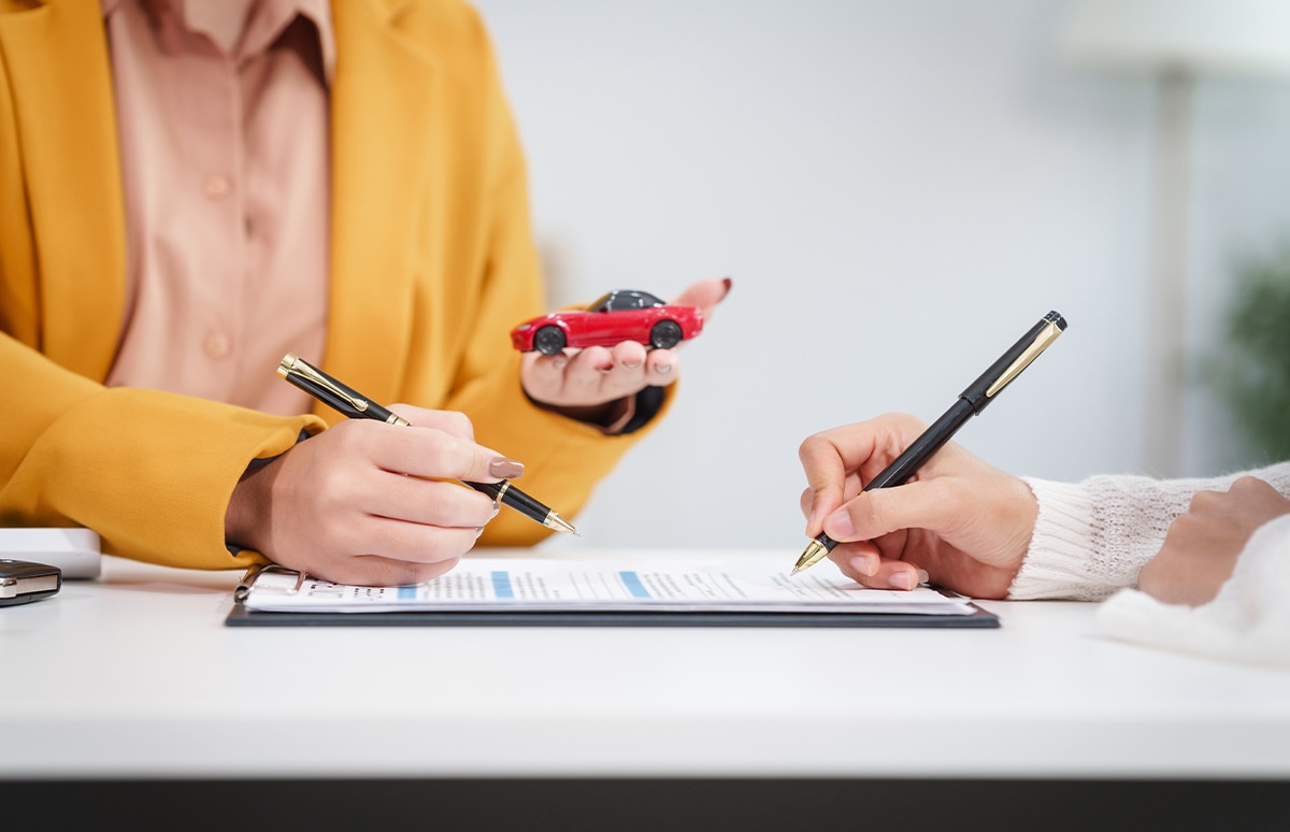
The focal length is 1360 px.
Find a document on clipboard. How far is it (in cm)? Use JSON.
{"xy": [608, 594], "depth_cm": 51.8}
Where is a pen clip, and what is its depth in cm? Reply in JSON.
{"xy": [317, 379], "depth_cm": 55.5}
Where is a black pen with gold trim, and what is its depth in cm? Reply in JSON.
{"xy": [383, 414], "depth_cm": 56.2}
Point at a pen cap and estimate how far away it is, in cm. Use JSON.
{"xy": [1014, 361], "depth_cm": 56.4}
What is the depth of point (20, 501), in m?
0.596
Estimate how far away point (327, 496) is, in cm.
52.6
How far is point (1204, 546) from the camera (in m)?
0.513
